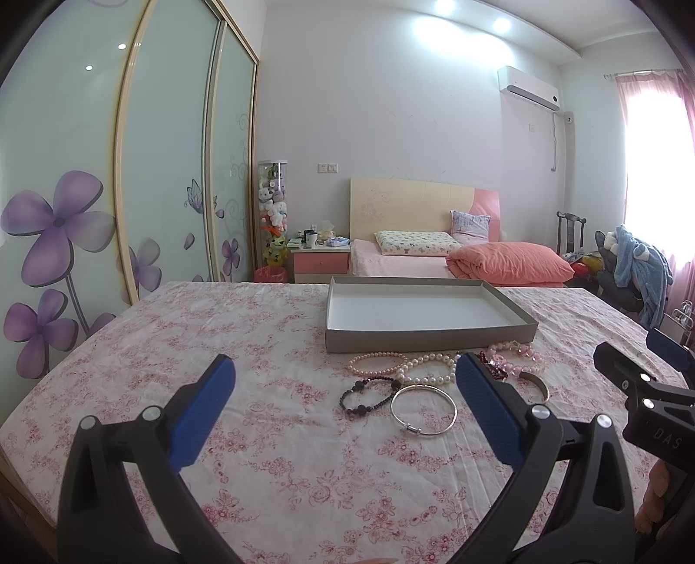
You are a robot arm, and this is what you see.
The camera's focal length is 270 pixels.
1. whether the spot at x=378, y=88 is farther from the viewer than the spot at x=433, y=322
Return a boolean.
True
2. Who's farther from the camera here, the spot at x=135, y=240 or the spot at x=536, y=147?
The spot at x=536, y=147
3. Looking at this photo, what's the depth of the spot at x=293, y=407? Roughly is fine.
25 centimetres
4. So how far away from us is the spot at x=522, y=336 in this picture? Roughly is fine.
34 centimetres
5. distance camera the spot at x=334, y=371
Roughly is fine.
31 centimetres
